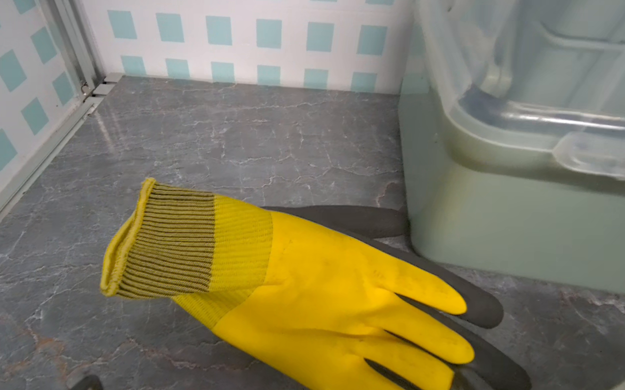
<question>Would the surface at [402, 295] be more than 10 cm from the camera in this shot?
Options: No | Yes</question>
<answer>Yes</answer>
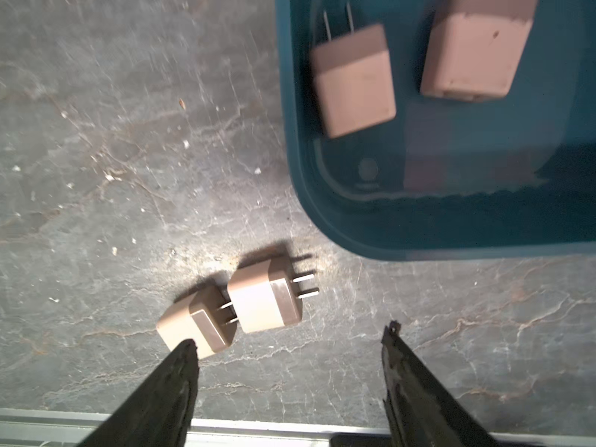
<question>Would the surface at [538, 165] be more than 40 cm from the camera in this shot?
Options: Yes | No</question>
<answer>No</answer>
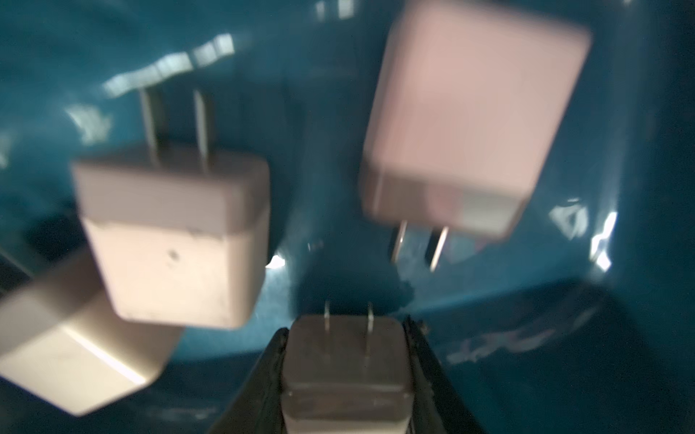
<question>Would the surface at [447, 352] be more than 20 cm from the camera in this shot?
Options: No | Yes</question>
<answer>No</answer>
